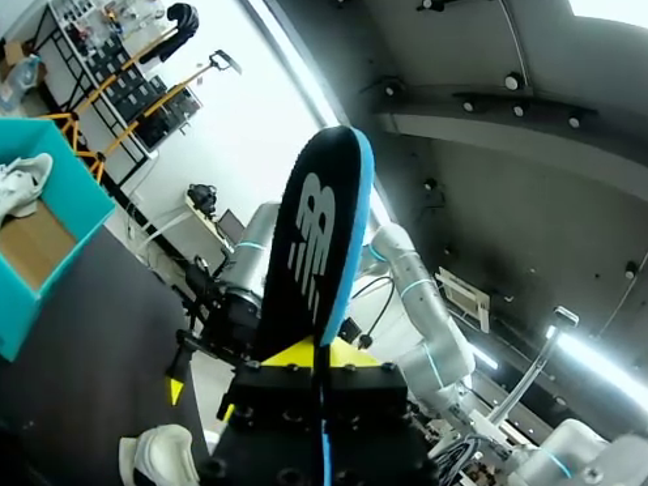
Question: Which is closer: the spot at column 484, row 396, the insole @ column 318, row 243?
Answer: insole @ column 318, row 243

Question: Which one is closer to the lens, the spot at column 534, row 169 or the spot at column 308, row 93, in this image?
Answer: spot at column 534, row 169

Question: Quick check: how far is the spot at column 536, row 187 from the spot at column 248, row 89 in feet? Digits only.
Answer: 11.4

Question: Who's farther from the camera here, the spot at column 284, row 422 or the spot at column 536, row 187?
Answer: spot at column 536, row 187

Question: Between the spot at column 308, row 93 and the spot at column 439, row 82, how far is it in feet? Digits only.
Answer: 5.2

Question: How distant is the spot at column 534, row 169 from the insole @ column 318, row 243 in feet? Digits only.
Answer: 10.4

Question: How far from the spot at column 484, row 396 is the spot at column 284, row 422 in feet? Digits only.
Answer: 22.2

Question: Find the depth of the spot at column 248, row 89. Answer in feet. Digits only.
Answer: 9.2

